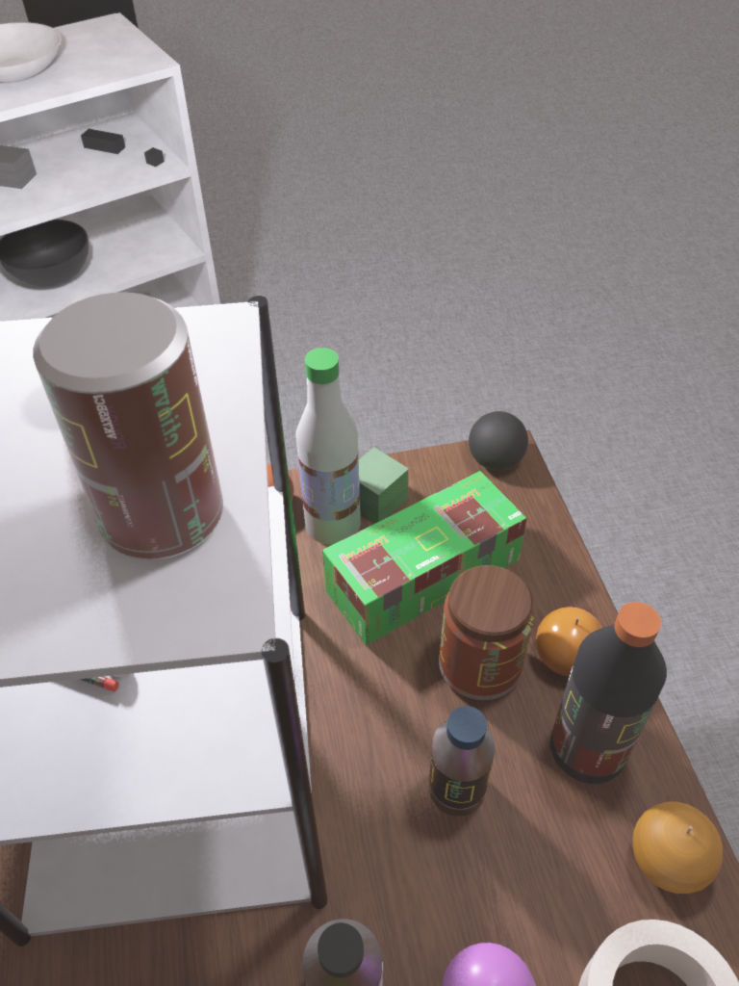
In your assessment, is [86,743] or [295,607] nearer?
[86,743]

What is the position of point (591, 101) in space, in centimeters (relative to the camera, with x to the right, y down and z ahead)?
(73.9, -130.3, 292.3)

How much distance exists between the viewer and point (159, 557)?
0.443 metres

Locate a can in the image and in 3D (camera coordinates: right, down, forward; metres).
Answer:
[133,421], at (-0.100, -0.030, 0.373)

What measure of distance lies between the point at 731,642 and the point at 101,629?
138.4cm

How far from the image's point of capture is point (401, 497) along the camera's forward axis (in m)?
0.963

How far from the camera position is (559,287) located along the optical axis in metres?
2.248

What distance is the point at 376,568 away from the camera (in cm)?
82.8

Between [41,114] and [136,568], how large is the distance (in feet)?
4.875

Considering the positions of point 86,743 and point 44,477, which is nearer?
point 44,477

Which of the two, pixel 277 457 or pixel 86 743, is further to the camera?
pixel 277 457

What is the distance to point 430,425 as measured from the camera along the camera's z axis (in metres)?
1.924

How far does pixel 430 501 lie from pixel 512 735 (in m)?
0.238

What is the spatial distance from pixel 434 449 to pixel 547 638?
30.4cm

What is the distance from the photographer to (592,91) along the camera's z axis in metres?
2.969

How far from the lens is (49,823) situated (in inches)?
21.57

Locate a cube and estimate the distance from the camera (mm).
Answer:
(381, 484), 925 mm

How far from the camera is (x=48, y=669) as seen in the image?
1.338 feet

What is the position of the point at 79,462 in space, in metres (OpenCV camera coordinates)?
(-0.133, -0.014, 0.401)
